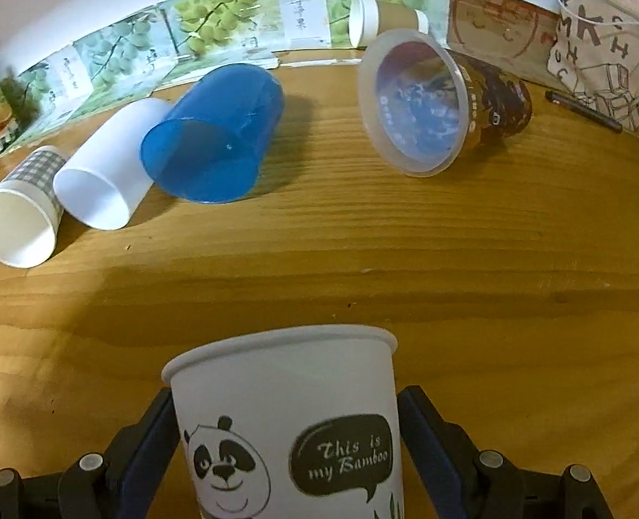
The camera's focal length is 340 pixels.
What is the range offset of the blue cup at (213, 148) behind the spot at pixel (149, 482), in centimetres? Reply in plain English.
Depth difference is 10.3 centimeters.
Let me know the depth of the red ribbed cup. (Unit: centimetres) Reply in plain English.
This photo doesn't show any red ribbed cup.
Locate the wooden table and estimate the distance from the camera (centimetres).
(478, 265), 16.0 centimeters
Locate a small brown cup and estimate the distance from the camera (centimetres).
(377, 16), 29.8 centimeters
